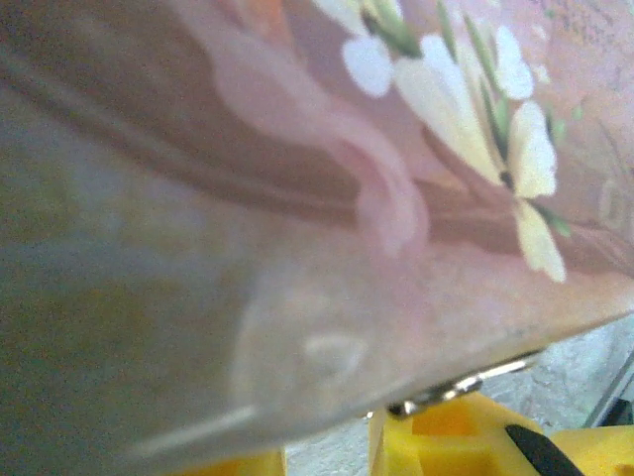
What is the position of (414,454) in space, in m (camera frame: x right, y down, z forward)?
(0.014, 0.032, 0.058)

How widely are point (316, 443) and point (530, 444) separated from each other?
5.45 inches

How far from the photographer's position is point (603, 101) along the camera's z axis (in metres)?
0.34

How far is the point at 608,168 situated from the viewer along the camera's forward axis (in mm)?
321

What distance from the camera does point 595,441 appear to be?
10.8 cm

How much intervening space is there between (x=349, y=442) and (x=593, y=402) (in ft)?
1.02

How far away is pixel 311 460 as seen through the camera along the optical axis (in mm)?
174

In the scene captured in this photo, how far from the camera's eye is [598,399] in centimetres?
37.6

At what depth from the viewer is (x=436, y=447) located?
0.188ft

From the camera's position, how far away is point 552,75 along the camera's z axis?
307 mm

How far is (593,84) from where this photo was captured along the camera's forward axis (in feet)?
1.10

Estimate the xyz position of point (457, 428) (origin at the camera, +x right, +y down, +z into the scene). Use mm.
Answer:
(22, 31, 63)

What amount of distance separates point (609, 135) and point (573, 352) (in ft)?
0.63

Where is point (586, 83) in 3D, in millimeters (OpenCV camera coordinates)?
(229, -134, 332)

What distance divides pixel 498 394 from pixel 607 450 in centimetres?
17.3

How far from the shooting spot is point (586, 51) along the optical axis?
1.109 feet
